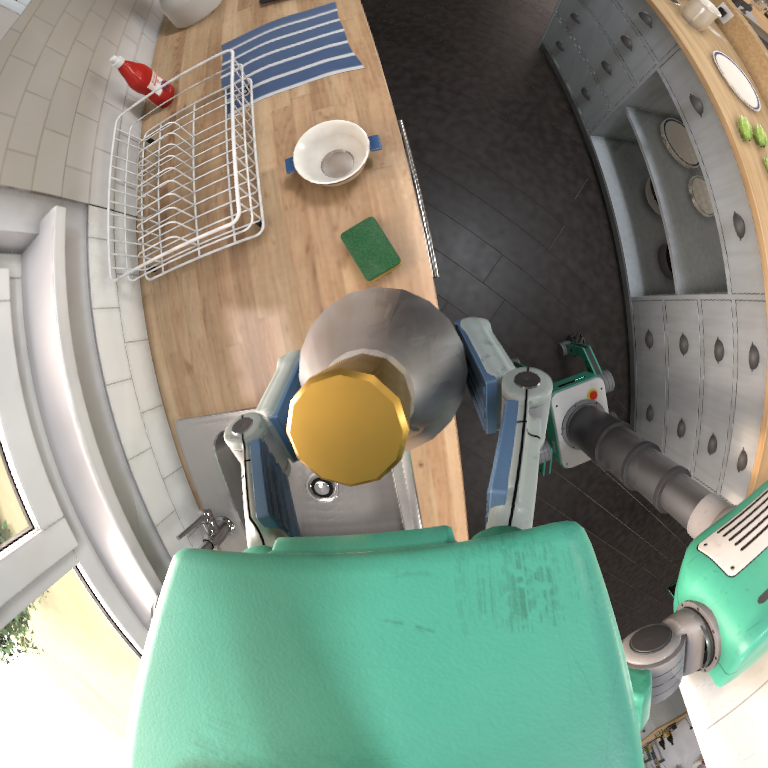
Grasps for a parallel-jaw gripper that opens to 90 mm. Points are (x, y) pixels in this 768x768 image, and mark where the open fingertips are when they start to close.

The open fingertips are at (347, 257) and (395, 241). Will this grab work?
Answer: Yes

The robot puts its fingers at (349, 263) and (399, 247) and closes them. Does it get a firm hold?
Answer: Yes

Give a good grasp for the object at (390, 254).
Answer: [[350, 264], [393, 237]]

